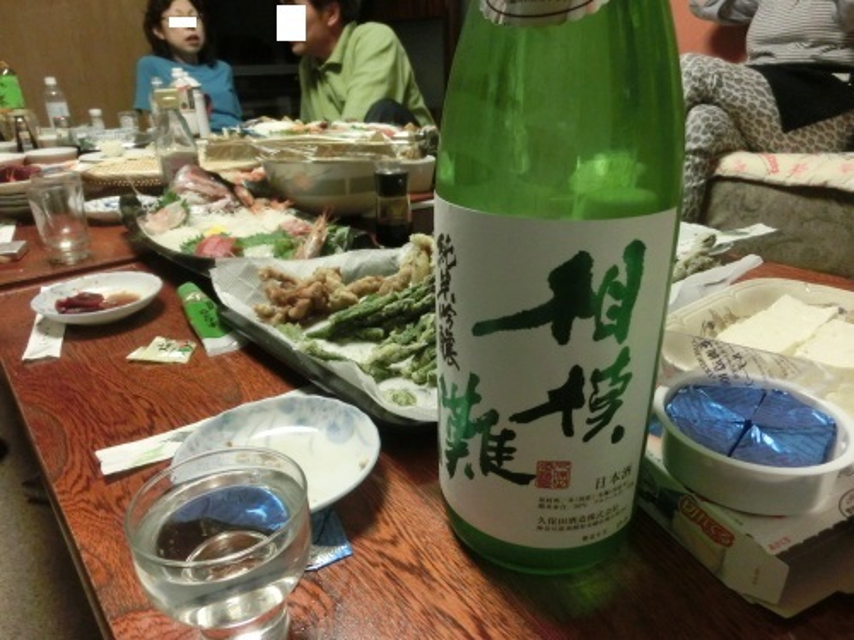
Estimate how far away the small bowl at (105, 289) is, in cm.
58.4
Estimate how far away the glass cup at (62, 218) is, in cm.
73.9
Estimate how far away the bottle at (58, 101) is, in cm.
203.1
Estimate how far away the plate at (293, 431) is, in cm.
34.8
